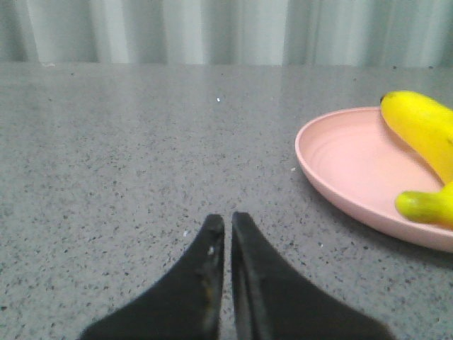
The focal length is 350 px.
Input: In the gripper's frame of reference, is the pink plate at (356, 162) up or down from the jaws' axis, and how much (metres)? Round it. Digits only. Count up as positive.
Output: -0.04
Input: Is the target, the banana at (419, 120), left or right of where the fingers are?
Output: right
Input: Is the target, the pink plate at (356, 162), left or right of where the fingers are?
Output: right
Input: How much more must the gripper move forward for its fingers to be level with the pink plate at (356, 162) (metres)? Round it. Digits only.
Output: 0.19
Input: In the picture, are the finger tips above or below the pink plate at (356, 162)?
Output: below
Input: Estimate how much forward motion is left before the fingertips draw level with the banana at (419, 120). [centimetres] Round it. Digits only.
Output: 18
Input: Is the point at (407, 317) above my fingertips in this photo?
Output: no
